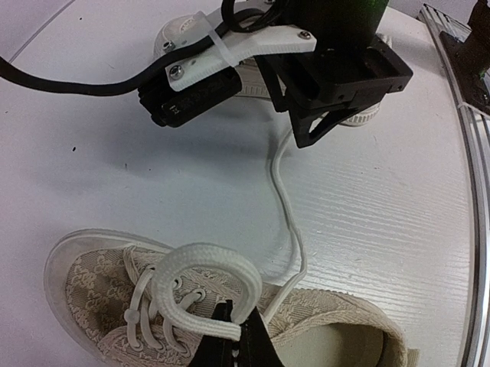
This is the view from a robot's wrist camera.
jaw tips to the shoe @ [106, 292] forward along the tool axis:
4cm
the shoe @ [106, 292] L-R distance from jaws:
Left: 9cm
